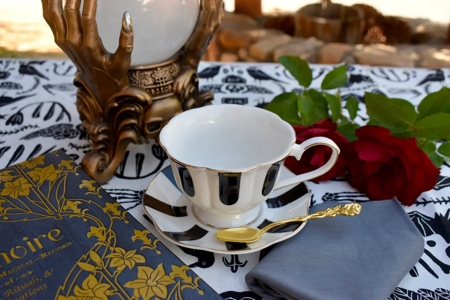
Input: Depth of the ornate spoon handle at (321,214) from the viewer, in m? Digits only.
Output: 0.422
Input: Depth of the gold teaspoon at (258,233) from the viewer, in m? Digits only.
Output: 0.411
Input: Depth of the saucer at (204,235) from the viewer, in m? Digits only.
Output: 0.417
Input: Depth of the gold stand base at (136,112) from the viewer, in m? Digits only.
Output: 0.474
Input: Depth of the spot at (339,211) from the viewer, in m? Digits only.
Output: 0.422
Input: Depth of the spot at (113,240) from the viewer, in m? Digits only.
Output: 0.388
